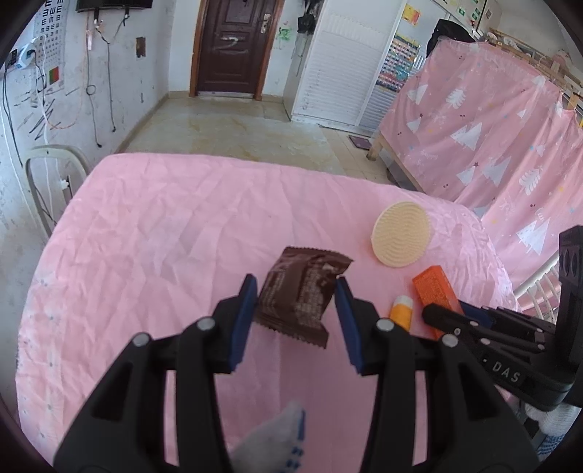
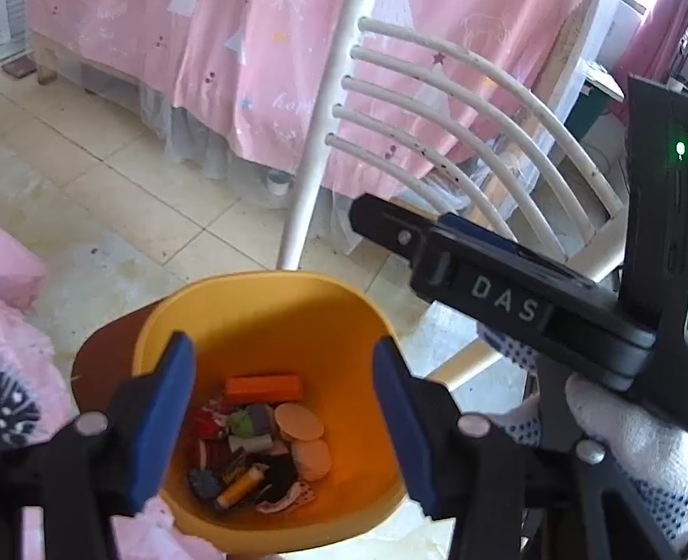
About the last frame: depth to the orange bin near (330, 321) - 39.7 cm
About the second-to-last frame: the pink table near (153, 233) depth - 14.8 cm
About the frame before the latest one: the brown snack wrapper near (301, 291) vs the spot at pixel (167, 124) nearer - The brown snack wrapper near (301, 291)
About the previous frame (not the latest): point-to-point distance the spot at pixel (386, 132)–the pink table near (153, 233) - 198.6 cm
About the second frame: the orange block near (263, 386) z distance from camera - 47.0 cm
